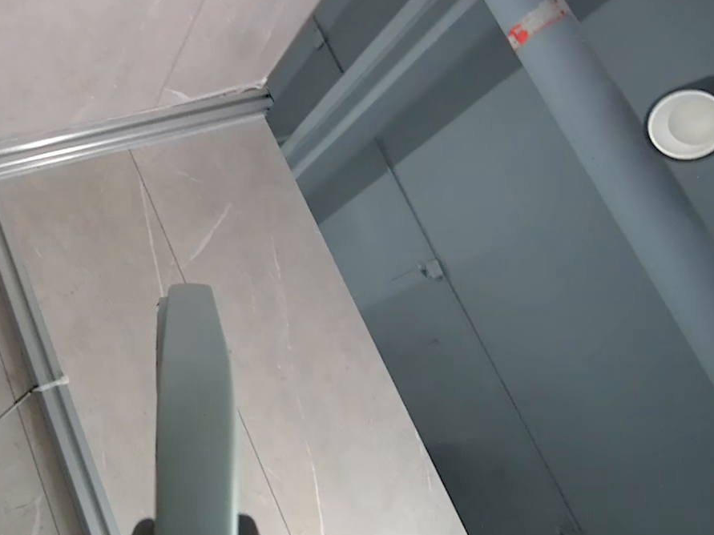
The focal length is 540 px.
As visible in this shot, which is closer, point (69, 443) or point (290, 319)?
point (69, 443)

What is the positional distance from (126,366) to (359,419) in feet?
1.114

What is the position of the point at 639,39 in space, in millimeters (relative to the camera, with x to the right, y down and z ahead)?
(1011, -818, 2431)

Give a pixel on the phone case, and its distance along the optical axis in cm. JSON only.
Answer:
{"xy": [194, 440], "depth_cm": 6.9}

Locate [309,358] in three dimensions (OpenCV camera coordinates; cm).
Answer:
(-7.3, 12.0, 78.4)

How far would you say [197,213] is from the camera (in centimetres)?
75.1

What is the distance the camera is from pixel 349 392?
804 mm

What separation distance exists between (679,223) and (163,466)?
1.817m

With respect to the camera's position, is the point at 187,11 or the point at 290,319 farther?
the point at 290,319

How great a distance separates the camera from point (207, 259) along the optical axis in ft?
2.421

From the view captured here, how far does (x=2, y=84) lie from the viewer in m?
0.495

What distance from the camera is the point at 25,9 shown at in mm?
428

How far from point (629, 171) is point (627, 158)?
3.3 cm

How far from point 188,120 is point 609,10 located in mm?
2186

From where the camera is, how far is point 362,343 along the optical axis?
2.773ft

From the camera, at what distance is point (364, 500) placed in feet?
2.508

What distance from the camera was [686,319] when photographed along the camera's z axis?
173.0 centimetres
